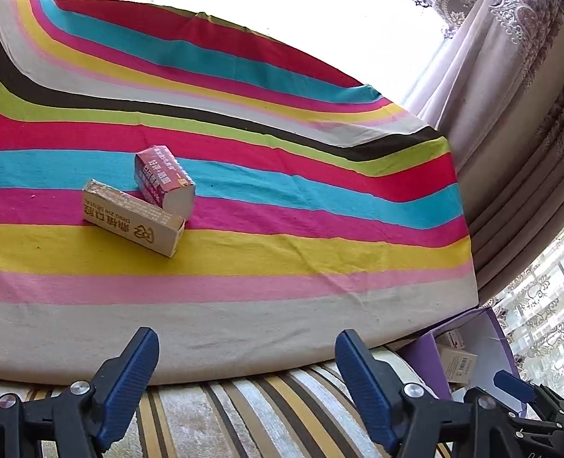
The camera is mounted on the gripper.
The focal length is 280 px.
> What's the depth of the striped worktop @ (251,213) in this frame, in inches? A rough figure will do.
11
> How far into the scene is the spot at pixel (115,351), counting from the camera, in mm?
129
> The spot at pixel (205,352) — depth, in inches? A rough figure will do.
6
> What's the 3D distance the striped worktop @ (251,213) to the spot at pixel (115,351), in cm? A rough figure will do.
18
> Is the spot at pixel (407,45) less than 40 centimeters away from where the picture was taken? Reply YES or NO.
NO.
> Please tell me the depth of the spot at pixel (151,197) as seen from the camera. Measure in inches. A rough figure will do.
8
